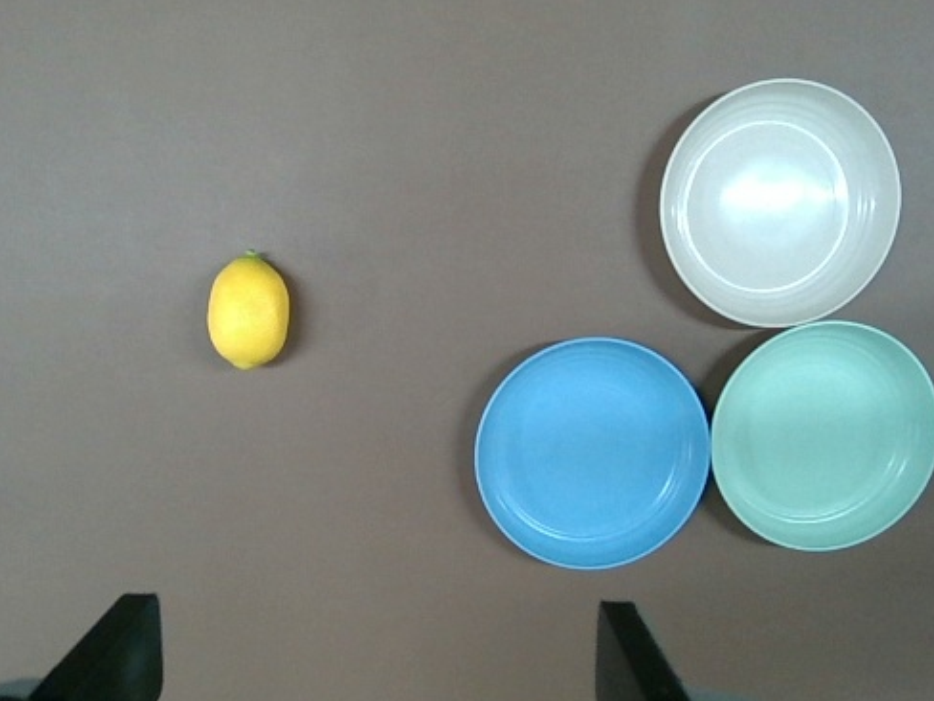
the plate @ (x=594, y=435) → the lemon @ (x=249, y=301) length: 12 inches
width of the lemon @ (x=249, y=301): 2 inches
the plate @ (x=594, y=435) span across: 8 inches
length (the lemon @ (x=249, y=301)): 4 inches
